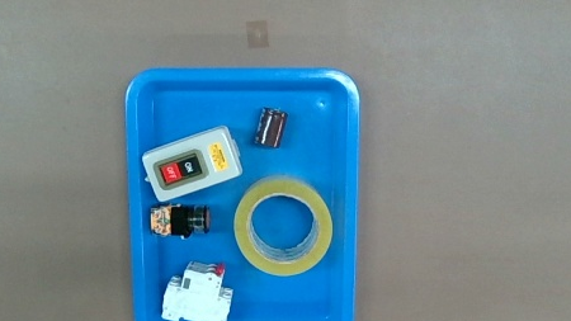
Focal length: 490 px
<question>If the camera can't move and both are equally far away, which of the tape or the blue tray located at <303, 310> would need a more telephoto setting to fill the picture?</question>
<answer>the tape</answer>
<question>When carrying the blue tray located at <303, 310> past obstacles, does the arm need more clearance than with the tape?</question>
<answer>yes</answer>
